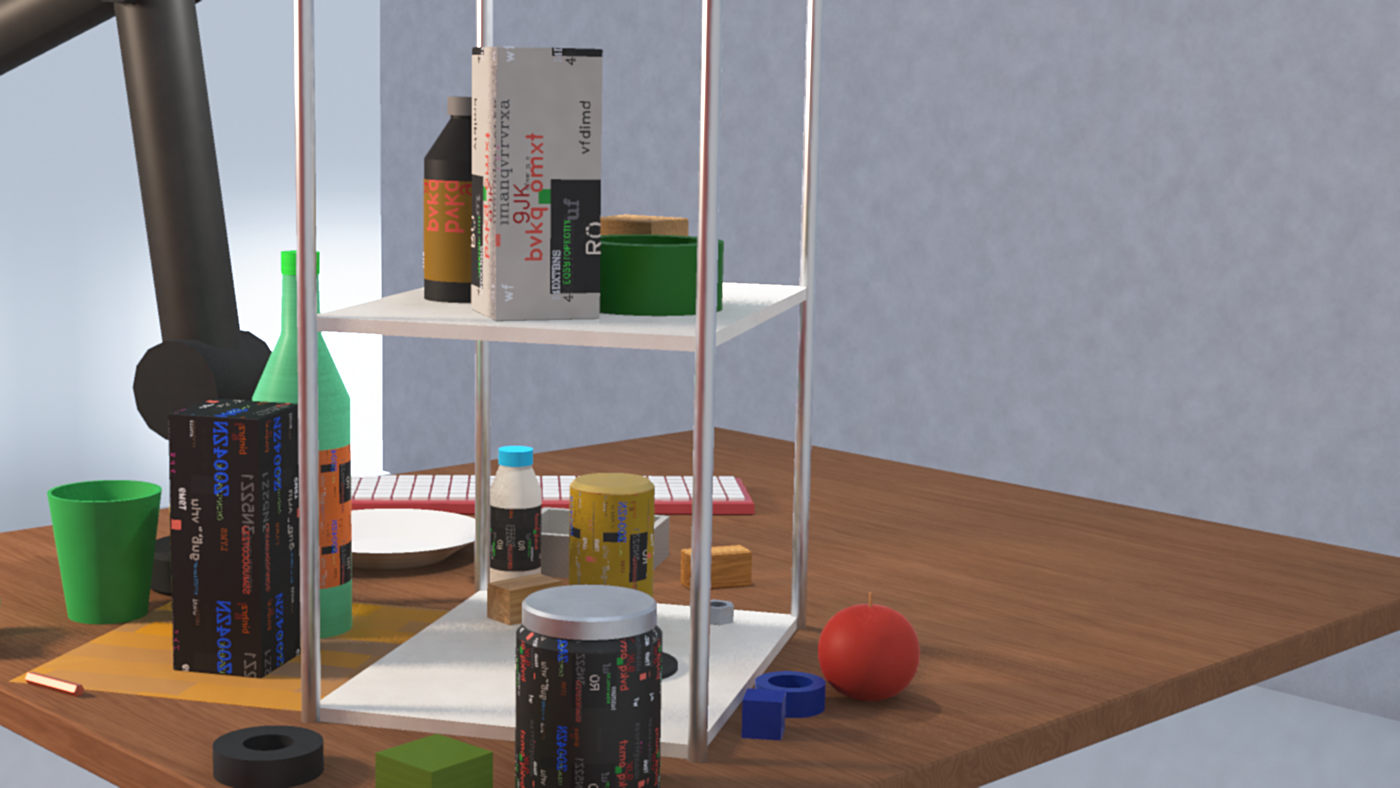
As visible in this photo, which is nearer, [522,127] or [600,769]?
[600,769]

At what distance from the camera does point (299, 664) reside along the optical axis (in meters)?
1.507

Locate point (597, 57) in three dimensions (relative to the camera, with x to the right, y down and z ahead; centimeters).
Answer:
(-6.8, -22.2, 132.5)

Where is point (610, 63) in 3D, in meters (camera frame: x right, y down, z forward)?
(-0.270, -0.997, 6.062)

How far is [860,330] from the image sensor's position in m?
5.471

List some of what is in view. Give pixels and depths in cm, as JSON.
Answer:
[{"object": "nut", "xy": [721, 612], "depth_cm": 160.3}, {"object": "block", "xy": [724, 567], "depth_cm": 175.6}]

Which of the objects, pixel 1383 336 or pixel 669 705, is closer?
pixel 669 705

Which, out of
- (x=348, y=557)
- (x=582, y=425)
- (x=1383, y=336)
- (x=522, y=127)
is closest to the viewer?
(x=522, y=127)

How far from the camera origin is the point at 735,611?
164.7cm

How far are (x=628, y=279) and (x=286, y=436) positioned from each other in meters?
0.301

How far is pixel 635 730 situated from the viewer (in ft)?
3.952

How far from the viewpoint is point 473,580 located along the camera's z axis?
177.1 cm

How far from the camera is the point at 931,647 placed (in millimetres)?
1588

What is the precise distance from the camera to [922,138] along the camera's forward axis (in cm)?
525.9

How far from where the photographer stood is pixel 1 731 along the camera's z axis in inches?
166.09

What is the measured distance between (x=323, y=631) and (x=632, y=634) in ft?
1.508

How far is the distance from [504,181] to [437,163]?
0.123 metres

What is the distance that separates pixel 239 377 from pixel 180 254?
0.113 meters
